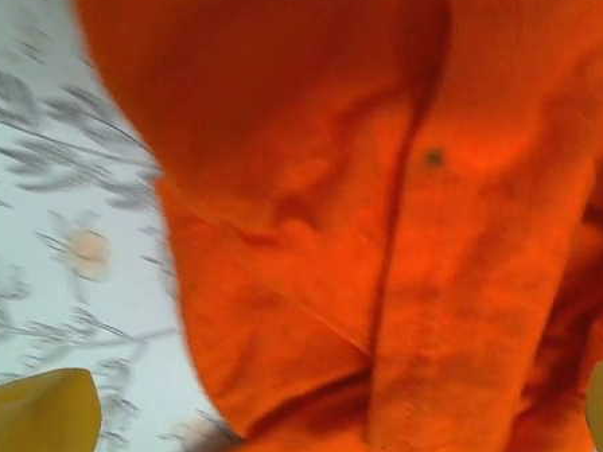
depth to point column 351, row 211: 0.17 metres
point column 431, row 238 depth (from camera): 0.17 metres
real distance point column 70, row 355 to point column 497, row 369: 0.15 metres
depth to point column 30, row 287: 0.18 metres
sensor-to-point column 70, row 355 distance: 0.19 metres
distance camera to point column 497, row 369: 0.17 metres
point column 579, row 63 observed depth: 0.17 metres
